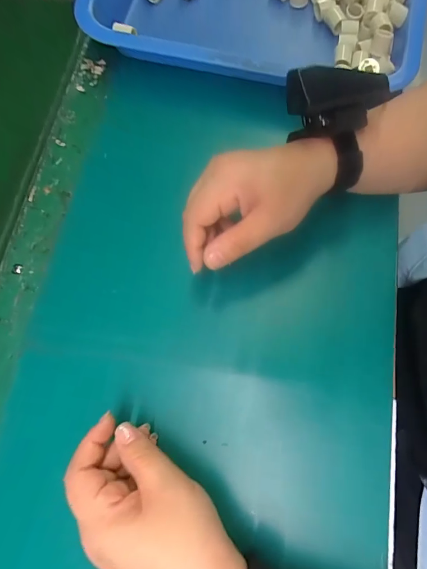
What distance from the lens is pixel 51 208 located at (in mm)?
370

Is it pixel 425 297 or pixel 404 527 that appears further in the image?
pixel 404 527

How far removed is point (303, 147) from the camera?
25.4cm

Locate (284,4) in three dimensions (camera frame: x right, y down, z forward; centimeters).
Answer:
(8.8, -31.5, 40.3)

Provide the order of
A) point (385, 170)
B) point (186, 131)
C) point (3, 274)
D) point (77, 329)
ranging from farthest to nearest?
1. point (186, 131)
2. point (3, 274)
3. point (77, 329)
4. point (385, 170)

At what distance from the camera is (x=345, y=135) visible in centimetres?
24.5

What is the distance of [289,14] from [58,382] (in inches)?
17.60

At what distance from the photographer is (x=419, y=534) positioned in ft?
1.12

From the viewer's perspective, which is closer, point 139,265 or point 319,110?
point 319,110

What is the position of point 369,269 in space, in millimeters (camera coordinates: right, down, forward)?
(162, -13, 328)

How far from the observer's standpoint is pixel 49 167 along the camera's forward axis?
38.6cm

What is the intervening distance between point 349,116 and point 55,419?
0.32 metres

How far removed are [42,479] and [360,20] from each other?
1.739ft

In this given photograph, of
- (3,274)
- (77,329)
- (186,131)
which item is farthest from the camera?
(186,131)

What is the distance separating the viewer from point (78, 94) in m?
0.41

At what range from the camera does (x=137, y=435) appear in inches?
9.89

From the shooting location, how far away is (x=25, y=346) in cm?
31.8

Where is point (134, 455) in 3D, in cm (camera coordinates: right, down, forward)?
(-4.6, 11.3, 23.8)

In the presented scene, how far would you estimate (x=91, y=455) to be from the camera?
23.9cm

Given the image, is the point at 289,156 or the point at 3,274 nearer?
the point at 289,156

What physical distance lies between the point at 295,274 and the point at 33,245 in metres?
0.24

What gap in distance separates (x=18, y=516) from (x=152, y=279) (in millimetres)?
205
